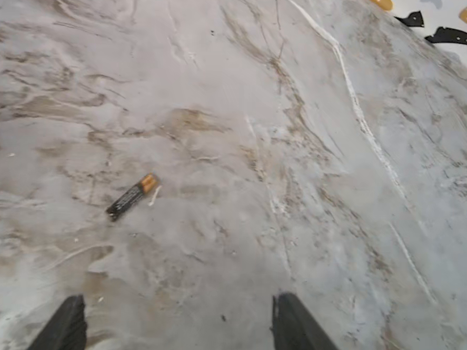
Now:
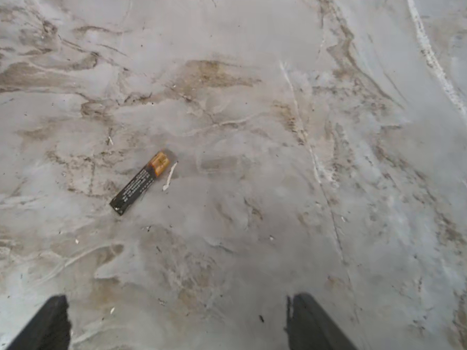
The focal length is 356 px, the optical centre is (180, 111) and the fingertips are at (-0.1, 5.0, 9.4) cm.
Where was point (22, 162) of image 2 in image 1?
[37, 172]
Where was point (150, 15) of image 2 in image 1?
[147, 70]
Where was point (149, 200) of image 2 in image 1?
[137, 212]
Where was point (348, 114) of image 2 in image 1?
[298, 161]
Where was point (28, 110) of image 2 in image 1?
[45, 132]
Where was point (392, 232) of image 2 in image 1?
[332, 258]
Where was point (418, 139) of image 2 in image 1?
[353, 186]
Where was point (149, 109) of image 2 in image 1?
[141, 142]
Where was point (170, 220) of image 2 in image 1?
[153, 231]
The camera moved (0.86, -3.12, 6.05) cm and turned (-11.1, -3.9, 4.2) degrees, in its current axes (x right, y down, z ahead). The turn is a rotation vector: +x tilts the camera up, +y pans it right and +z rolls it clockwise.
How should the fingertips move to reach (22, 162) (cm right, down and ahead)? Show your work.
Same point in image 1: (37, 172)
Lens distortion: small
With the camera's turn undone = (37, 172) rotated by (11.1, 3.9, -4.2) degrees = (69, 111)
Disparity in y = 111 - 162 = -51 px
Pixels from centre = 111 - 111 = 0 px
Depth = (focal length * move down - pixels from centre * move ahead) / disparity = (356 * (-3.12) - 0 * 6.05) / (-51) = (-1110.72 - 0) / (-51) = -1110.72 / (-51) = 21.8 cm
Right of the camera: about -9.7 cm
Down from the camera: about 2.9 cm
Offset = (right, down, depth) - fingertips = (-9.7, 2.9, 21.8) - (-0.1, 5.0, 9.4) = (-9.6, -2.1, 12.4) cm
Between the fingers? no
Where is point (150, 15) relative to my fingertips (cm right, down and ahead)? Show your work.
Same point in image 1: (147, 70)
Lens distortion: small
With the camera's turn undone = (147, 70) rotated by (11.1, 3.9, -4.2) degrees = (165, 0)
Disparity in x = 165 - 150 = 15 px
Pixels from centre = 165 - 180 = -15 px
Depth = (focal length * move right - pixels from centre * move ahead) / disparity = (356 * 0.86 - (-15) * 6.05) / 15 = (306.16 - (-90.75)) / 15 = 396.91 / 15 = 26.5 cm
Right of the camera: about -2.3 cm
Down from the camera: about -6.7 cm
Offset = (right, down, depth) - fingertips = (-2.3, -6.7, 26.5) - (-0.1, 5.0, 9.4) = (-2.2, -11.7, 17.1) cm
Between the fingers? no
